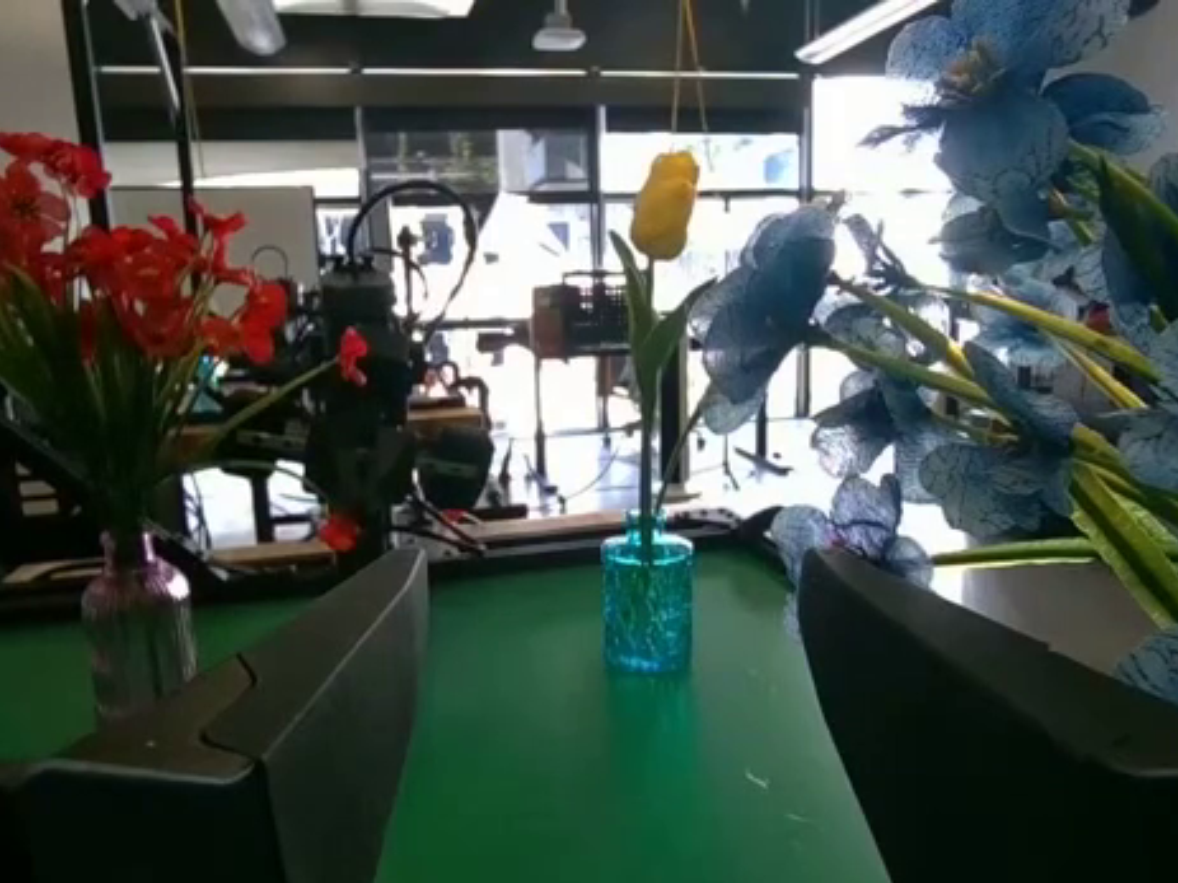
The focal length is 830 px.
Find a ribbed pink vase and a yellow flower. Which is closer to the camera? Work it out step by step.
Ribbed pink vase: at (138, 596), depth ≈ 49.4 cm
Yellow flower: at (665, 204), depth ≈ 44.9 cm
Depths: 44.9 < 49.4
Closer to the camera: yellow flower
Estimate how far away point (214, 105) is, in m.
4.478
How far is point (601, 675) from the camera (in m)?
0.556
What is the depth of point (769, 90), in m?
4.659
